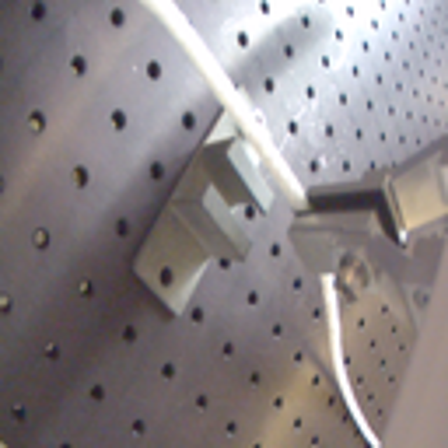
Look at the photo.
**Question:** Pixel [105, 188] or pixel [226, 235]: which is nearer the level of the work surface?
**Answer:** Pixel [105, 188] is lower.

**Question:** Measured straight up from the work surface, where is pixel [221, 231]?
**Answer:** It's 3 centimetres up.

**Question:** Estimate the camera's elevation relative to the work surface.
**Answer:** It's 15 centimetres up.

